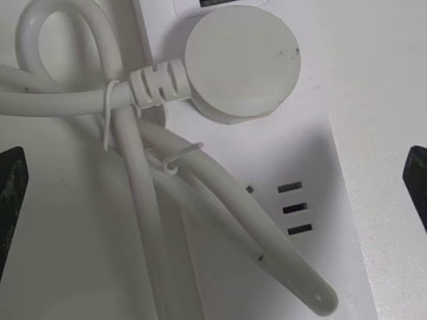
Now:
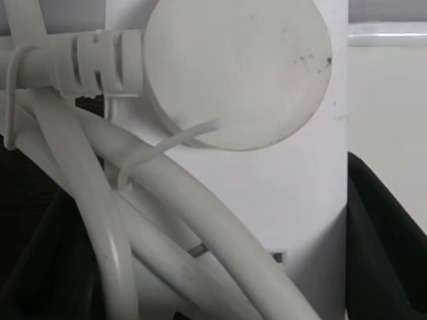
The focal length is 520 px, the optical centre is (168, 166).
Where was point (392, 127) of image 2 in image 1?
out of view
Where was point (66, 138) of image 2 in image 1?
moved
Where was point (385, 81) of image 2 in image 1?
out of view
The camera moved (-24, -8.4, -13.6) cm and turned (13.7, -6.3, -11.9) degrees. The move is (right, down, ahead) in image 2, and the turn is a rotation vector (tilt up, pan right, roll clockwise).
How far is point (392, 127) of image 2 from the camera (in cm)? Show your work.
Match in image 1: out of view, so can't triangulate
Depth ≈ 37.3 cm
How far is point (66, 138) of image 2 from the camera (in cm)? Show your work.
Match in image 1: it moved, so can't triangulate
Depth ≈ 9.1 cm
